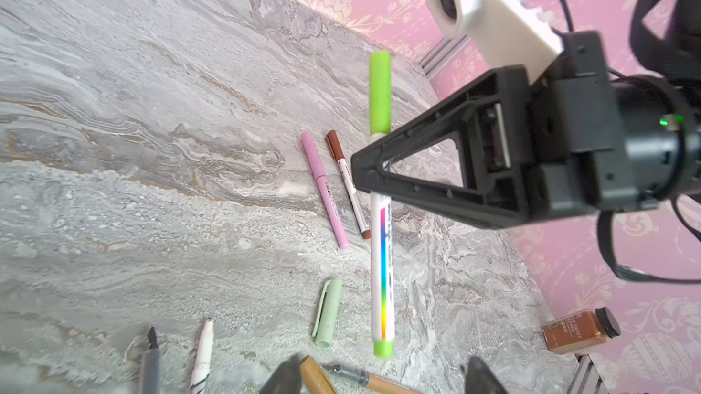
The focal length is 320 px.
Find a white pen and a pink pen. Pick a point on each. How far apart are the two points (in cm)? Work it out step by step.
White pen: at (334, 145), depth ~ 40.9 cm
Pink pen: at (305, 135), depth ~ 37.9 cm
Offset across the image ~ 3.0 cm
Depth offset = 40.9 - 37.9 = 3.0 cm
Total distance = sqrt(offset across the image**2 + depth offset**2) = sqrt(3.0**2 + 3.0**2) = 4.2 cm
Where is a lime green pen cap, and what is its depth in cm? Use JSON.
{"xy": [378, 62], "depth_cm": 15.7}
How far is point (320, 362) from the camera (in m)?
0.268
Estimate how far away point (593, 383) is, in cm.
60.6
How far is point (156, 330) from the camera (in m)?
0.204
